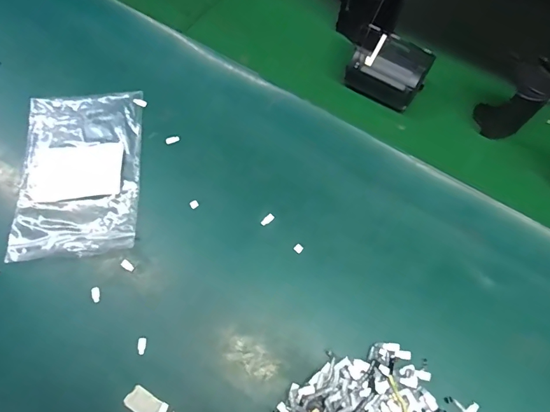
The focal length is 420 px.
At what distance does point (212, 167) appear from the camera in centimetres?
36.9

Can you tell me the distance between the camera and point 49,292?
32.7 centimetres

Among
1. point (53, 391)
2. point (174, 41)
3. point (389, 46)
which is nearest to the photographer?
point (53, 391)

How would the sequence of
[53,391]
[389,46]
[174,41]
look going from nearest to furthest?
[53,391] < [389,46] < [174,41]

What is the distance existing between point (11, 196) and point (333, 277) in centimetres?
27.4

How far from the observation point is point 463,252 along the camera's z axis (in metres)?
0.32

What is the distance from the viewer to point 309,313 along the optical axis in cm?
31.6

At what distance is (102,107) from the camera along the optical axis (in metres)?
0.39

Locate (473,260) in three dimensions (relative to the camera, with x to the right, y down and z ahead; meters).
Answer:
(0.151, 0.041, 0.317)

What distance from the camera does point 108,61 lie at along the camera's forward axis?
0.41 m

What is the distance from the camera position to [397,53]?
370 millimetres

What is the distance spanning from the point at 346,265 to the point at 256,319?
80 mm

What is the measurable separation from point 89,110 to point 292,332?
26.8 cm

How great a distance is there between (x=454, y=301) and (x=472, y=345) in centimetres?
3.2

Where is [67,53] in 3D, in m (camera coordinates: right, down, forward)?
(-0.202, -0.149, 0.421)

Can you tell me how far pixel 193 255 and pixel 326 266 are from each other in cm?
10.5

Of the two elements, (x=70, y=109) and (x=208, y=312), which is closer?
(x=208, y=312)

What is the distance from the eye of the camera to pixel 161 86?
0.40 meters

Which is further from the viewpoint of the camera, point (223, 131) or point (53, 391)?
point (223, 131)

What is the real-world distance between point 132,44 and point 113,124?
90 mm

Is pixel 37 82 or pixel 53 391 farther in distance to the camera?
pixel 37 82

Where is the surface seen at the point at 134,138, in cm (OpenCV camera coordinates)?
(-12.4, -5.9, 38.0)

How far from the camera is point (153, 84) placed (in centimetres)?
40.3
